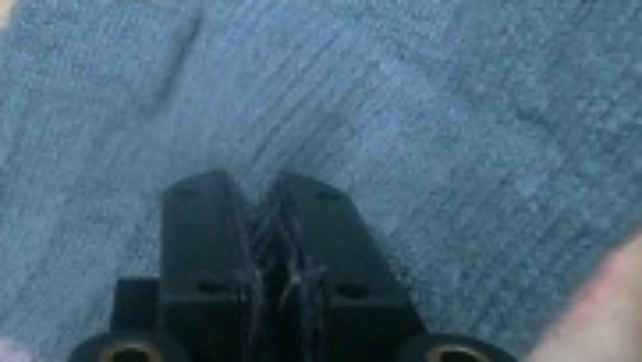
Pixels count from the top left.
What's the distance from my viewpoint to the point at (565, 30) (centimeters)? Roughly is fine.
Approximately 12 centimeters.
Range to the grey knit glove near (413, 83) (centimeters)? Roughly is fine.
Approximately 12 centimeters.
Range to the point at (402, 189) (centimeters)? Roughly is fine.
Approximately 12 centimeters.
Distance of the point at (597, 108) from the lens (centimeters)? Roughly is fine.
Approximately 11 centimeters.
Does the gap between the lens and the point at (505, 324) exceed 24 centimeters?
No.
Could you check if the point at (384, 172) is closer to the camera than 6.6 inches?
Yes.
